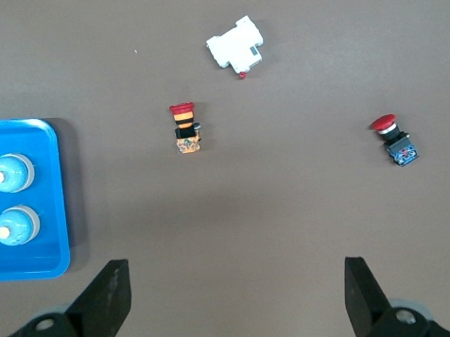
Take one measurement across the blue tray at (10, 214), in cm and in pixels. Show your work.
True size ≈ 26.4 cm
Opposite edges: (8, 120), (13, 279)
Size in the image = √((13 − 8)² + (279 − 120)²) = 159 px
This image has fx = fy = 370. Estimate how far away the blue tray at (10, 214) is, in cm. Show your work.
Distance from the camera = focal length × true size ÷ size in the image = 370 × 26.4 ÷ 159 = 61.4 cm
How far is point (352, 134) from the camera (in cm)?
58.7
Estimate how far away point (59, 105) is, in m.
0.597
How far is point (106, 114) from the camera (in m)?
0.596
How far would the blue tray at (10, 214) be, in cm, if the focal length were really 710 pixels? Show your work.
Distance from the camera = focal length × true size ÷ size in the image = 710 × 26.4 ÷ 159 = 117.9 cm
